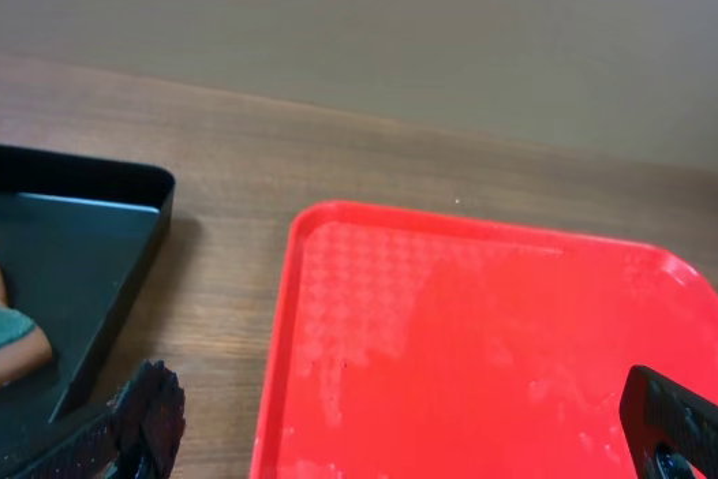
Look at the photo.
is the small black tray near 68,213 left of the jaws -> Yes
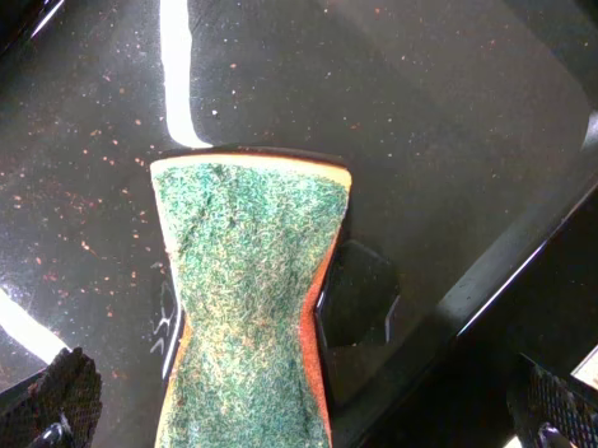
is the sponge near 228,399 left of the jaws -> Yes
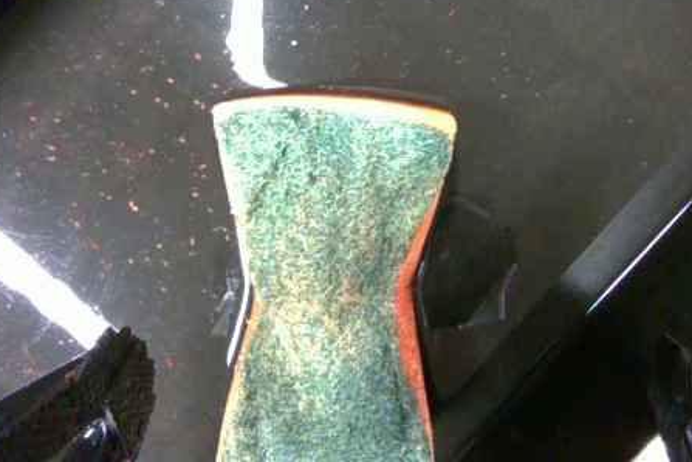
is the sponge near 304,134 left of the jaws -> Yes
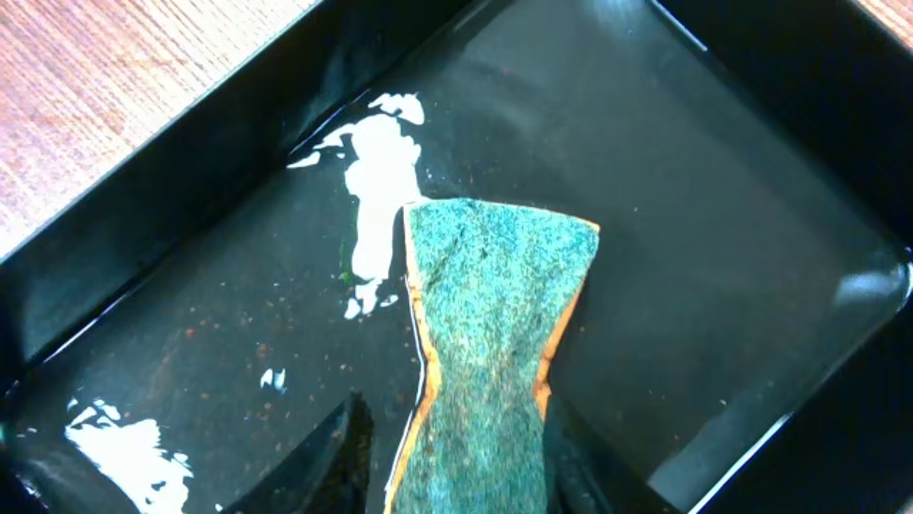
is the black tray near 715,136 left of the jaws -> No
